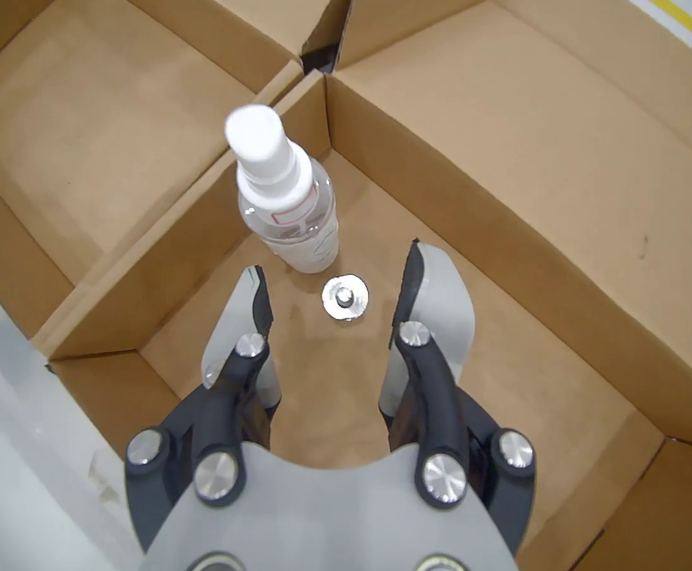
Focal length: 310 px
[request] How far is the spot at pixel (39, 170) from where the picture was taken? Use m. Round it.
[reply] Estimated at 0.23 m.
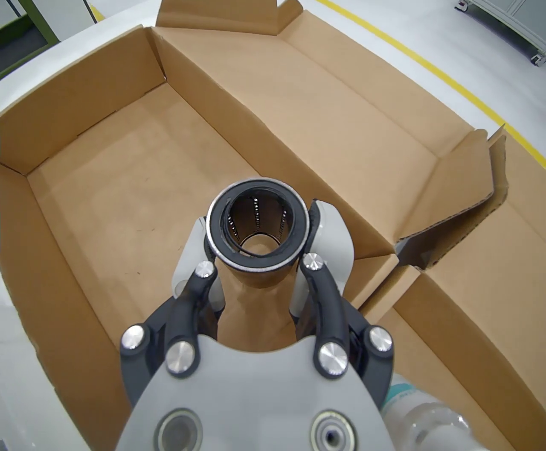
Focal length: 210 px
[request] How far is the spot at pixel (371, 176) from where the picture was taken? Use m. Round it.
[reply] Estimated at 0.16 m.
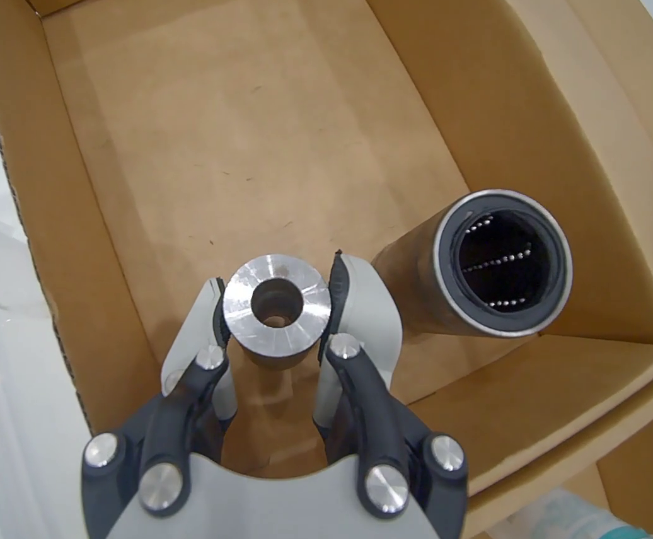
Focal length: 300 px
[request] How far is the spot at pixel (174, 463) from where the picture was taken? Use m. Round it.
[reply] Estimated at 0.06 m.
